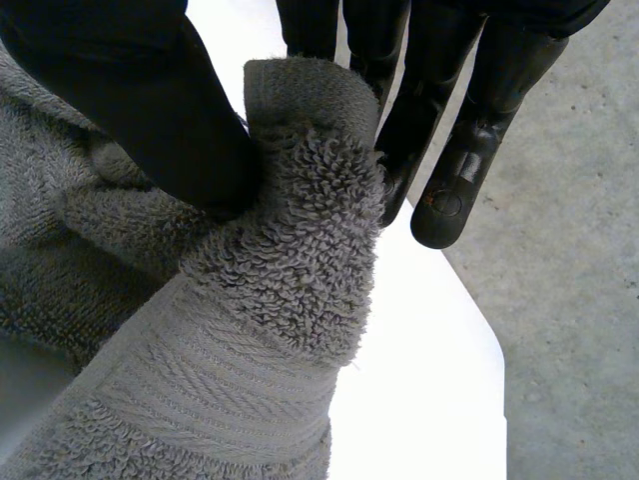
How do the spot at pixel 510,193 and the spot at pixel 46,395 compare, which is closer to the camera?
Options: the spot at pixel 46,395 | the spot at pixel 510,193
the spot at pixel 46,395
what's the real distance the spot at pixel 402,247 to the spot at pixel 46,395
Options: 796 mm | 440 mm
440 mm
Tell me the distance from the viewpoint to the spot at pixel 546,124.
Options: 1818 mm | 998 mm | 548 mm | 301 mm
548 mm
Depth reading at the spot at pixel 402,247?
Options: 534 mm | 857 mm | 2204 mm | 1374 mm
534 mm
